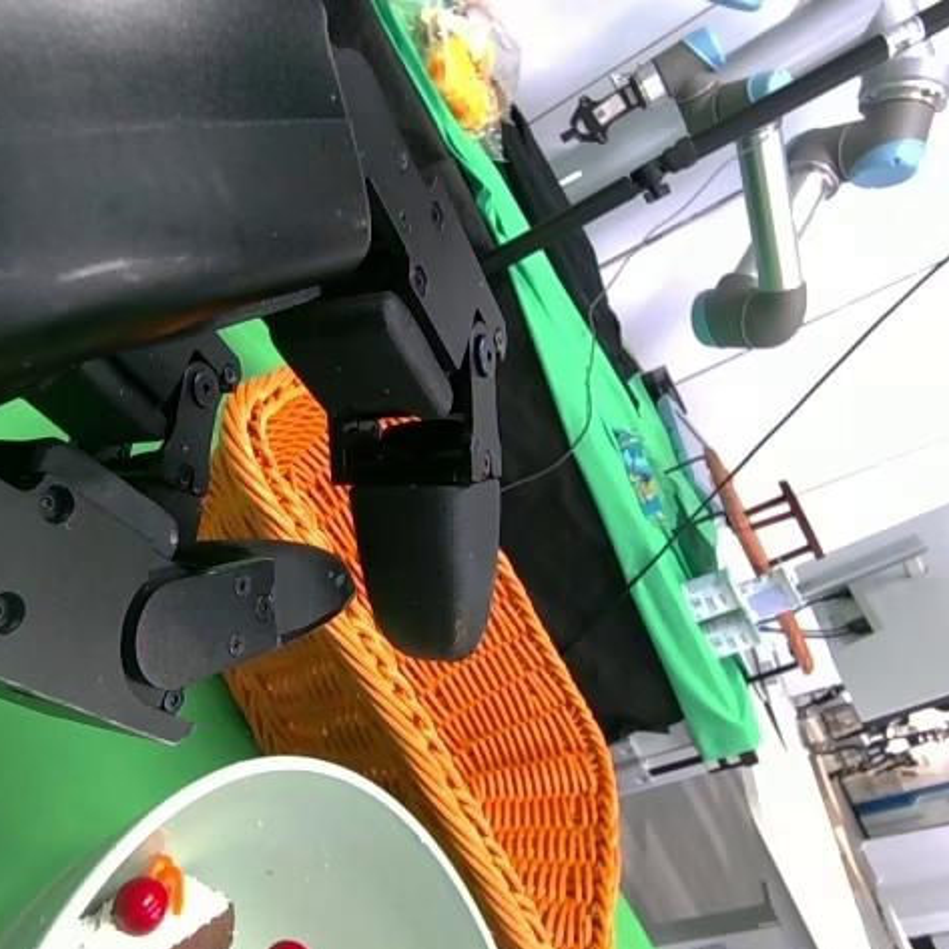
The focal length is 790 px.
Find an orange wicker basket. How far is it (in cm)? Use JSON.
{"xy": [486, 743], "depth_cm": 46.8}
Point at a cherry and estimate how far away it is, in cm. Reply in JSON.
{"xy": [143, 897], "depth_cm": 24.0}
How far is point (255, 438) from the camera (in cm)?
29.7
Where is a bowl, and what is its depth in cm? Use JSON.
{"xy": [322, 861], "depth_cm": 26.2}
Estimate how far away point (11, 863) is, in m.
0.24
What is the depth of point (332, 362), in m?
0.13
